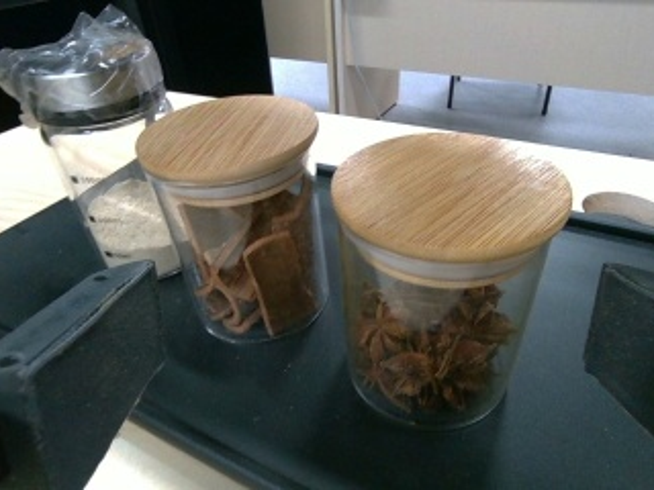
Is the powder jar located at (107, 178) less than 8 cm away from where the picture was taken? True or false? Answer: false
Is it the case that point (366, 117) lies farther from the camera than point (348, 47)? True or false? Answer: true
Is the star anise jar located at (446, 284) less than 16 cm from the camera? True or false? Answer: true
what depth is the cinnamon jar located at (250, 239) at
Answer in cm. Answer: 16.4
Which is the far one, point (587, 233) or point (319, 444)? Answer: point (587, 233)
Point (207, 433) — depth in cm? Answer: 16.2
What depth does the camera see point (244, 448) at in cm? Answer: 15.7
